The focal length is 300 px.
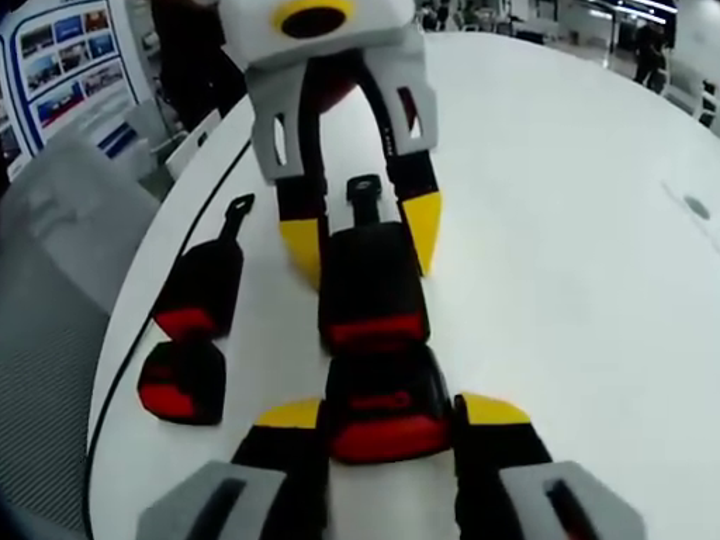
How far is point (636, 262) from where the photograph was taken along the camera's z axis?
0.141 m

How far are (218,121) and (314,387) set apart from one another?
0.976 m

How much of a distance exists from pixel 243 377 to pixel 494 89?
1.712 ft

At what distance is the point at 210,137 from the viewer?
1.557ft

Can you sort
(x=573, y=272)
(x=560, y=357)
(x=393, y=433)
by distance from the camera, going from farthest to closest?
(x=573, y=272) → (x=560, y=357) → (x=393, y=433)

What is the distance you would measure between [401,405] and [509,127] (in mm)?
327

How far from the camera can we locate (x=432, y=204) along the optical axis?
0.147 m

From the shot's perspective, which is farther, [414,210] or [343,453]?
[414,210]

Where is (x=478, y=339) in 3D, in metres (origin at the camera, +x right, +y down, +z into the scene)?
(0.060, 0.036, 0.140)

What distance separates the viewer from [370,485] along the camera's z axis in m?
0.105

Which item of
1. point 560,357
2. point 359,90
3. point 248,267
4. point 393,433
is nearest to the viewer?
point 393,433

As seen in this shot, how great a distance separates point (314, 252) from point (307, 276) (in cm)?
3.5

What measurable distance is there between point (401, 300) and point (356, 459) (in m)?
0.071

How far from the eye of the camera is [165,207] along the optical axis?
12.53 inches

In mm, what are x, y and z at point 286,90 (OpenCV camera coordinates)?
(-37, -87, 123)

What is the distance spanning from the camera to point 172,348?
0.461ft

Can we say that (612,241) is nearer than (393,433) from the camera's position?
No

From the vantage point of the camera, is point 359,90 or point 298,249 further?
point 359,90

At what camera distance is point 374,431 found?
0.098 m

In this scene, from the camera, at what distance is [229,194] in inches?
11.45

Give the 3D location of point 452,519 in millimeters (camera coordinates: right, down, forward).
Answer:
(36, 106, 87)

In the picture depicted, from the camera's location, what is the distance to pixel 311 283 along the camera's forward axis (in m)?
0.187

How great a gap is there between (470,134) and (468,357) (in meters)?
0.253
